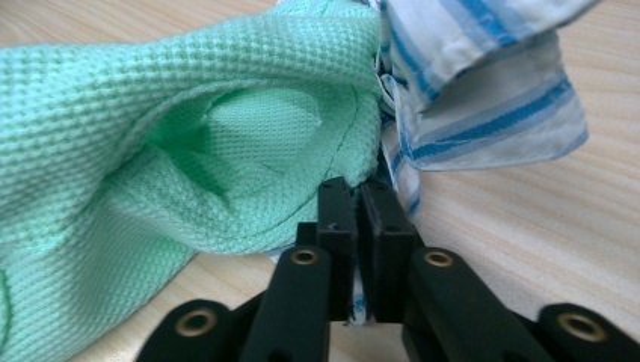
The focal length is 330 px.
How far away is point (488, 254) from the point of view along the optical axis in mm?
106

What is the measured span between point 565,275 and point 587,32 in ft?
0.370

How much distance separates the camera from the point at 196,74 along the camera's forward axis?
0.238 ft

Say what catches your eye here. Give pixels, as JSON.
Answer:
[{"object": "blue-striped cloth", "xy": [483, 91]}]

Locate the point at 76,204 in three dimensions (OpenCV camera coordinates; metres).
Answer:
(-0.055, 0.005, 0.073)

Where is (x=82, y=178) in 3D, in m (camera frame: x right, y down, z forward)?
(-0.052, 0.000, 0.071)

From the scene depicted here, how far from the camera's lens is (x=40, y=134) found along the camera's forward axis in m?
0.063

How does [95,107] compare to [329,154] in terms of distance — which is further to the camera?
[329,154]

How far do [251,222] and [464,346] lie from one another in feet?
0.207

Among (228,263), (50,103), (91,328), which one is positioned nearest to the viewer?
(50,103)

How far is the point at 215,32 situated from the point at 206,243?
0.177 feet

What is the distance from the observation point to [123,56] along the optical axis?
0.224ft

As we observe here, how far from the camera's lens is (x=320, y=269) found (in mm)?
63

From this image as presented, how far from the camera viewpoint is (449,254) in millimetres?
69

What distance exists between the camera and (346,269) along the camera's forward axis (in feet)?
0.234

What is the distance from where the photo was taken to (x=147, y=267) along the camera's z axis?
9.3cm

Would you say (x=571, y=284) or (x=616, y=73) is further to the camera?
(x=616, y=73)

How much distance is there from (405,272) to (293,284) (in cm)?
2.6
